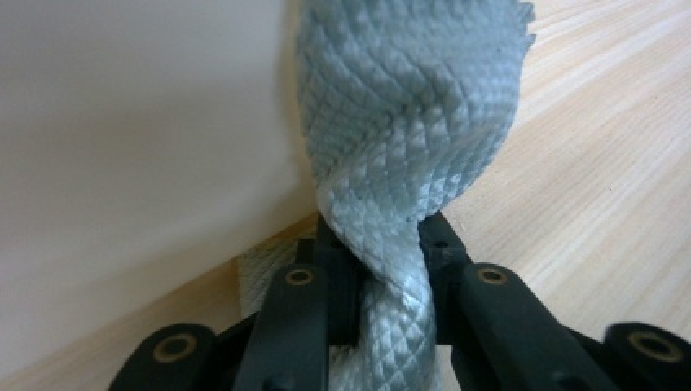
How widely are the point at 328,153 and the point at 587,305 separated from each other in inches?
4.32

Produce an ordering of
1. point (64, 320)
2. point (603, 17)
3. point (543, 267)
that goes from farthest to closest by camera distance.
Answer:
point (603, 17)
point (543, 267)
point (64, 320)

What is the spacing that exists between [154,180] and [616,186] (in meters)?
0.18

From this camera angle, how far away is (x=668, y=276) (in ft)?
0.43

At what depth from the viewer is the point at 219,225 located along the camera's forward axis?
0.10m

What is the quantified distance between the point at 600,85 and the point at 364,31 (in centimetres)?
18.0

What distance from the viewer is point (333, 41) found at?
2.61 inches

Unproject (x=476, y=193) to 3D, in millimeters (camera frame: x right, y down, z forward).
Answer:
(53, -1, 142)

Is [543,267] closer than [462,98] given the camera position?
No

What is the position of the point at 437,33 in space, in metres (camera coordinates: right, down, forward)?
(0.017, -0.031, 0.066)

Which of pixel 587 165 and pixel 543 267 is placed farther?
pixel 587 165

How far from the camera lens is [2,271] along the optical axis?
0.351 ft

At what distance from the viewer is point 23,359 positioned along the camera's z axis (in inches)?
3.84

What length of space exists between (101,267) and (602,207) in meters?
0.19

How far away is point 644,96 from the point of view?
0.605ft

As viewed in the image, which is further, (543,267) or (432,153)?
(543,267)

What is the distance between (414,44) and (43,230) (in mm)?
129

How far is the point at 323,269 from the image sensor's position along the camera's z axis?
7.4cm

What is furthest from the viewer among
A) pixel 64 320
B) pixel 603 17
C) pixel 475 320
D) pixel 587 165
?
pixel 603 17

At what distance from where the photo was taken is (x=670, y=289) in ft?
0.42

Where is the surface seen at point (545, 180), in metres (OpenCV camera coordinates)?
(0.084, -0.007, 0.149)

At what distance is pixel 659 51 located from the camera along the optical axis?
207 mm

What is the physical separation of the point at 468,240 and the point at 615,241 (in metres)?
0.06
